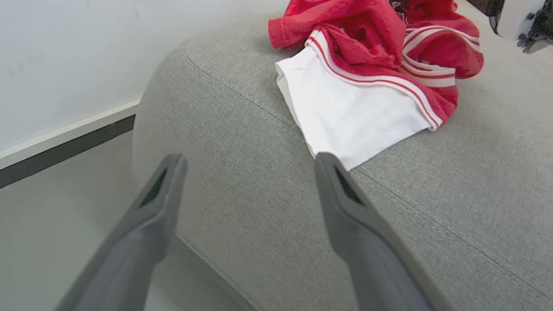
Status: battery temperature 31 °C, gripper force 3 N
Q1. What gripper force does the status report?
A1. 3 N

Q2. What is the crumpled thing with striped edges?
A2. A piece of clothing or fabric

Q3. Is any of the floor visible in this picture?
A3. Yes, at the lower left

Q4. Is the seat at pixel column 477, row 203 out past 0.68 meters from the camera?
A4. No

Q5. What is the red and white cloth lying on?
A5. A grey upholstered surface

